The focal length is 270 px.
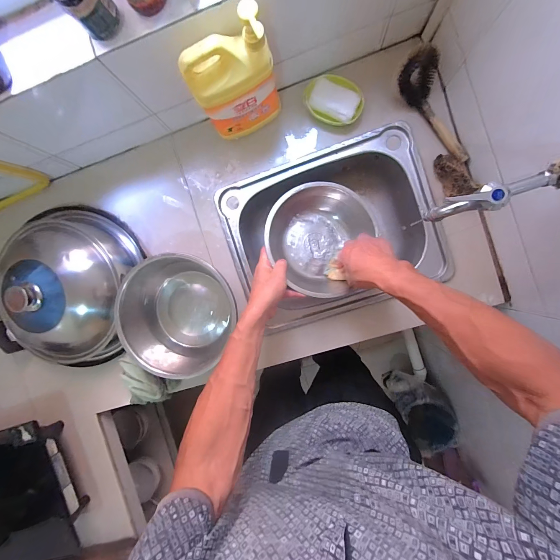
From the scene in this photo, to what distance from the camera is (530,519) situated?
0.220 meters

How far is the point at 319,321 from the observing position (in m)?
0.630

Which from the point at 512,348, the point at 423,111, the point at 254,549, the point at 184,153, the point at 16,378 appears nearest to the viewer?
the point at 254,549

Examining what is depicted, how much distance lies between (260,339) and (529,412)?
0.353 meters

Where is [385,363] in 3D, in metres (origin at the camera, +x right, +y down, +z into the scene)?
(0.575, 0.455, 1.479)

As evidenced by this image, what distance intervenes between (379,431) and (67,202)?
3.019 feet

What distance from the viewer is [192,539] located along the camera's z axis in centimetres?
27.3

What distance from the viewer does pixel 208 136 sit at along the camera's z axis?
0.648 meters

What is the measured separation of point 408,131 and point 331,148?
0.554 feet

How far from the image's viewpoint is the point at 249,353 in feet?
1.469

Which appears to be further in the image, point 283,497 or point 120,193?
point 120,193

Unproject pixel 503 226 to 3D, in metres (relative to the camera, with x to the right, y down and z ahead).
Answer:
(0.453, -0.109, 0.551)

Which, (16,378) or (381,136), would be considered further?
(16,378)

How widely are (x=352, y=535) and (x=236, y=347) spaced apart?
0.876 ft

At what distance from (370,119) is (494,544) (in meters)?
0.674

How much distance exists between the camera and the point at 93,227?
67.6 centimetres

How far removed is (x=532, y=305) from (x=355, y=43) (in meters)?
0.651

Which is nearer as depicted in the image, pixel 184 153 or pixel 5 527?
pixel 184 153

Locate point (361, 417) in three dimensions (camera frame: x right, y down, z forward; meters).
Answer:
(0.161, 0.272, 0.537)

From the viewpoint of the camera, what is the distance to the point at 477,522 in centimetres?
21.7

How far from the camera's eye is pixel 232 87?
0.464 m

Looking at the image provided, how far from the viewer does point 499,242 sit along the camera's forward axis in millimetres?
575

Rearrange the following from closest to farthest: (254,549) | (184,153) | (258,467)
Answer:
1. (254,549)
2. (258,467)
3. (184,153)
